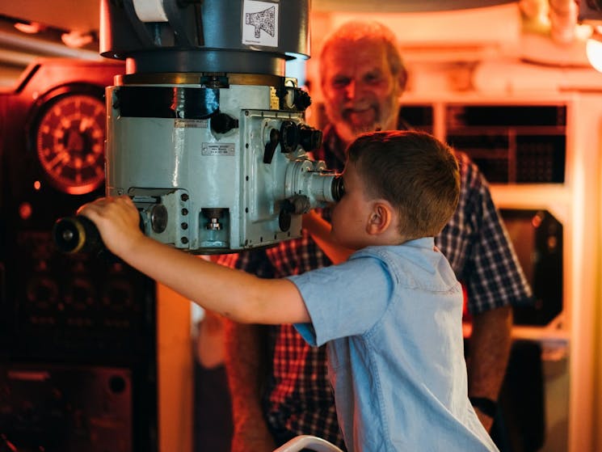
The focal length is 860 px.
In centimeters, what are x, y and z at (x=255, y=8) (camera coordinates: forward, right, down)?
(128, -7, -32)

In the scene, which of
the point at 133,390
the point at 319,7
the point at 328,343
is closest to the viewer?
the point at 328,343

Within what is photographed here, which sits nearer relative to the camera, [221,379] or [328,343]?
[328,343]

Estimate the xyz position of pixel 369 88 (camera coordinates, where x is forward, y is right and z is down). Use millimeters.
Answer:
(2387, 191, -383)

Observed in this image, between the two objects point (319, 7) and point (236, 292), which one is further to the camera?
point (319, 7)

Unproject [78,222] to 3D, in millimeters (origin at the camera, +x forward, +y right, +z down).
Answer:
(1135, -294, -4)

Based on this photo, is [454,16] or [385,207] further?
[454,16]

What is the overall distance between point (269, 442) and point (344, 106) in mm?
934

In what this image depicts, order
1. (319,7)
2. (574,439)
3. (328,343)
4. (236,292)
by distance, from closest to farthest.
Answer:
(236,292), (328,343), (319,7), (574,439)

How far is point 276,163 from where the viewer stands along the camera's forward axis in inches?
53.0

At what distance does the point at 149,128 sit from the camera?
1.27m

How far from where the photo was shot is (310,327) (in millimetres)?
1404

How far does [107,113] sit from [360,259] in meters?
0.47

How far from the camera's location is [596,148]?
3477 mm

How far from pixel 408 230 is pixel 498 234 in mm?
1001

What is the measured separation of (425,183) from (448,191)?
2.4 inches

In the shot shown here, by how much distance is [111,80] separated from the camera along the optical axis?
2.59 metres

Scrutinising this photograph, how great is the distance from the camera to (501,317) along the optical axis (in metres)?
2.50

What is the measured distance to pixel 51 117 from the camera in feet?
8.77

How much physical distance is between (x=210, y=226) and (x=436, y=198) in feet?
1.39

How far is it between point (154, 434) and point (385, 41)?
140cm

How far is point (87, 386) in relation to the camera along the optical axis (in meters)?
2.68

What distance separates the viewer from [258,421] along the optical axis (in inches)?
89.5
